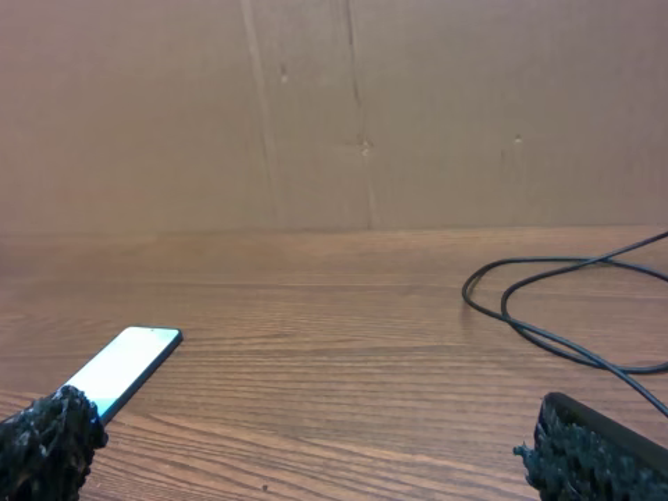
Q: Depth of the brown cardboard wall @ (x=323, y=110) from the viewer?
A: Depth: 612 millimetres.
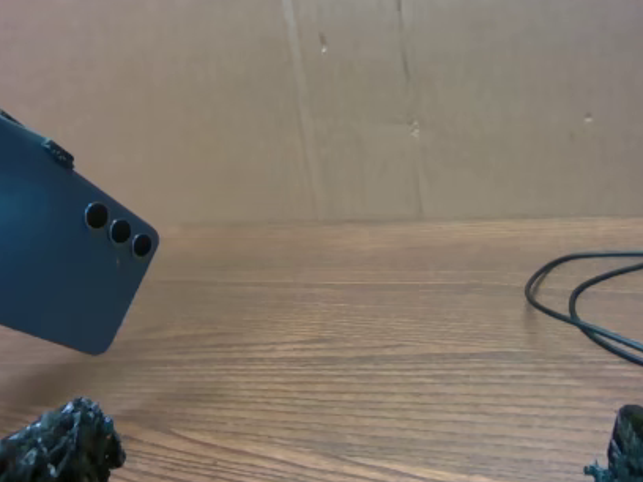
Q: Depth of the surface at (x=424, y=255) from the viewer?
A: Depth: 559 millimetres.
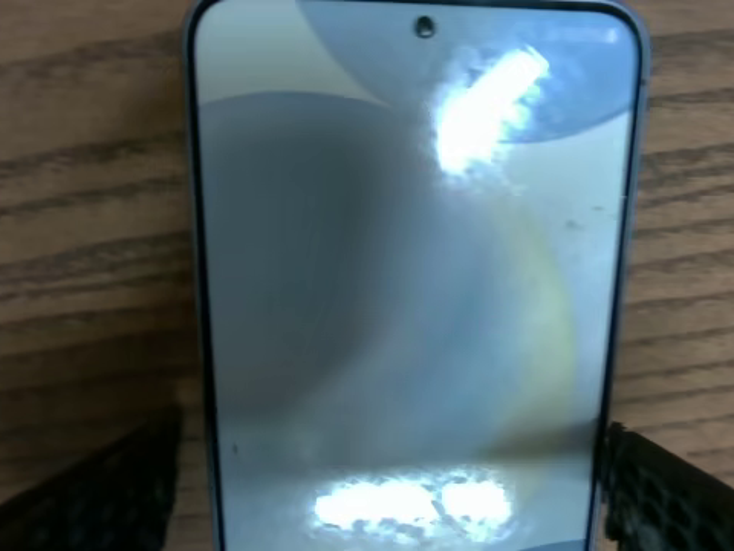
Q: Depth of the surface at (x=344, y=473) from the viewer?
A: Depth: 92 millimetres.
